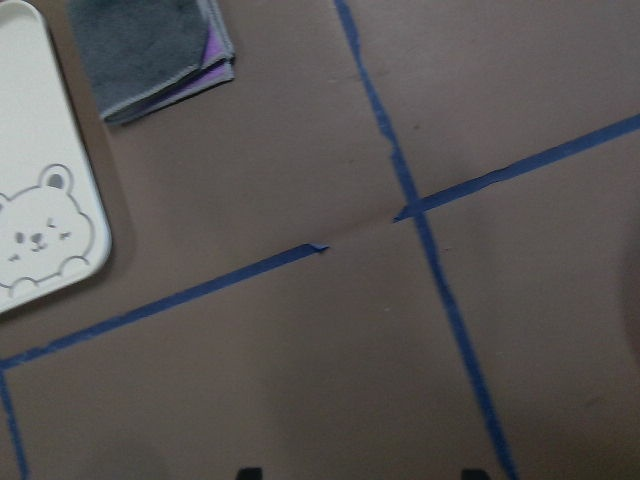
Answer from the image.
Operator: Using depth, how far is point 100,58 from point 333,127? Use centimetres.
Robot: 21.2
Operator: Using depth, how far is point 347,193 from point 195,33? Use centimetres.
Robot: 18.4
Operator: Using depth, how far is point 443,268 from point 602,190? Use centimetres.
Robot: 12.3
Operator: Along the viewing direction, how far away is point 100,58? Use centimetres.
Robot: 39.6
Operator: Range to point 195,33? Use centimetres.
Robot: 38.2
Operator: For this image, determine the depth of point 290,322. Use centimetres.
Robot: 36.6
